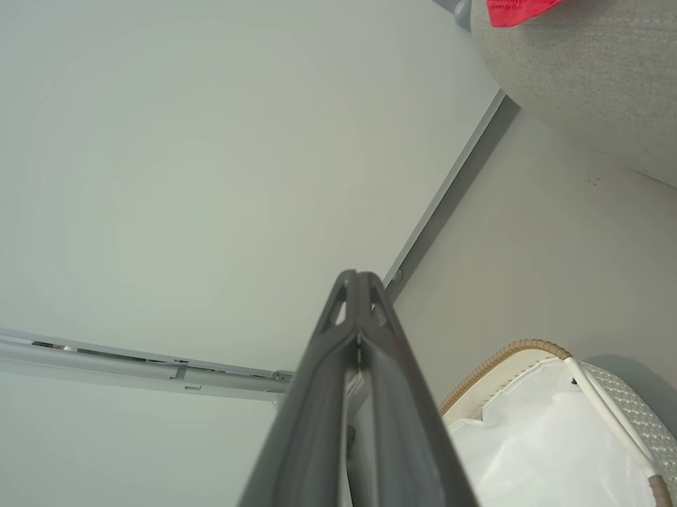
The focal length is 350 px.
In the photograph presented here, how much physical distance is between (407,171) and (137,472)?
31.07 inches

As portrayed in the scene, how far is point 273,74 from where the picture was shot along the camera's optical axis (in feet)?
1.955

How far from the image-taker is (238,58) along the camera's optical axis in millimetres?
575

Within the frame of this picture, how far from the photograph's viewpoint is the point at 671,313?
1.261 ft

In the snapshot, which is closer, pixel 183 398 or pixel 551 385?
pixel 551 385

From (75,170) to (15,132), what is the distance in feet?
0.339

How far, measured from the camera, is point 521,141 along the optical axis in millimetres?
671

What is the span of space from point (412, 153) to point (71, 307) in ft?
2.736

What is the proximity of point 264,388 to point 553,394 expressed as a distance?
726 millimetres

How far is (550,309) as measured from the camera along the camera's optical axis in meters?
0.528

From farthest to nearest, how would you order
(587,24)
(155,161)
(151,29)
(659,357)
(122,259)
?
1. (122,259)
2. (155,161)
3. (151,29)
4. (659,357)
5. (587,24)

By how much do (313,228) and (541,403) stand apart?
52.3 cm

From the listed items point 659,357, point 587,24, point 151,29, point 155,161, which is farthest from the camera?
point 155,161

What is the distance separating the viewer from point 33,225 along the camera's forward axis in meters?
0.670

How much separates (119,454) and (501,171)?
93.6 cm

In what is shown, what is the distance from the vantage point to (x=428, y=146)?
700mm

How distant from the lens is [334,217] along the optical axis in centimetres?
76.3

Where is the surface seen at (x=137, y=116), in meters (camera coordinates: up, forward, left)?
(0.238, 0.600, 0.347)

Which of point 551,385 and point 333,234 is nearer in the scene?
point 551,385

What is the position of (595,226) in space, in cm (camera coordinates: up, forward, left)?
(4.0, 49.5, -37.9)

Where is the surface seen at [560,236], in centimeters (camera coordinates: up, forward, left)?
(2.6, 54.5, -35.7)

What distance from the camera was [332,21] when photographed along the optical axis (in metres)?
0.564

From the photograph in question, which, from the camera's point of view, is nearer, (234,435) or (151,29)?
(151,29)
